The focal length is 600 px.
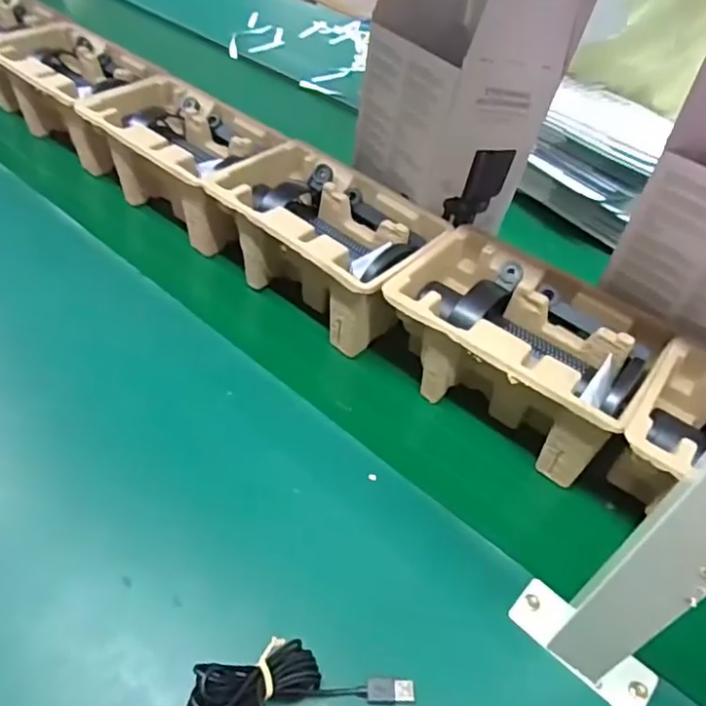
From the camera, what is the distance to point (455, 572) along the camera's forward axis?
1.498 feet

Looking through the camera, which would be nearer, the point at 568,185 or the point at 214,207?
the point at 214,207

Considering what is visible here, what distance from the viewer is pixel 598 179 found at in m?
0.777

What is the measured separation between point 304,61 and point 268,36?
0.354 feet

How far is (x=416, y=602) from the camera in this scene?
0.444m

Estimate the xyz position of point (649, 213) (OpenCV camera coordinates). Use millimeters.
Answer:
(257, -121, 520)

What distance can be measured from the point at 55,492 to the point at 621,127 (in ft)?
2.998

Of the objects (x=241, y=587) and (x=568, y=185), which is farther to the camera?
(x=568, y=185)

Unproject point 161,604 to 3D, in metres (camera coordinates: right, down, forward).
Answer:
(-0.134, 0.175, 0.419)

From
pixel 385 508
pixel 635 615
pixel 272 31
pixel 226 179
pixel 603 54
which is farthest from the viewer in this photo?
pixel 272 31

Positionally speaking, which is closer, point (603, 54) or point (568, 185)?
point (568, 185)

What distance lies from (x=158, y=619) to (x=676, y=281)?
493mm

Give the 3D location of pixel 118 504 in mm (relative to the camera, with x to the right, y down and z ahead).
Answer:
(-184, 119, 472)

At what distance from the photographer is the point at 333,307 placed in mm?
580

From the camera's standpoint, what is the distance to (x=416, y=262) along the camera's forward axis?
549 millimetres

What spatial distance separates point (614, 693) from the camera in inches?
15.85

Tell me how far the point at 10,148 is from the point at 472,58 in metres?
0.708

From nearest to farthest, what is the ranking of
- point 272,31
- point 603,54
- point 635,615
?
point 635,615 < point 603,54 < point 272,31

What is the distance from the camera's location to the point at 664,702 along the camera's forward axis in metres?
0.403

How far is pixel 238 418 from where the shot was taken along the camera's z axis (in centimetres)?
54.0

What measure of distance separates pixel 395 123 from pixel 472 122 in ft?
0.305

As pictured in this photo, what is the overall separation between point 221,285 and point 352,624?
0.418m

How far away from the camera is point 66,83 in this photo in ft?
2.393
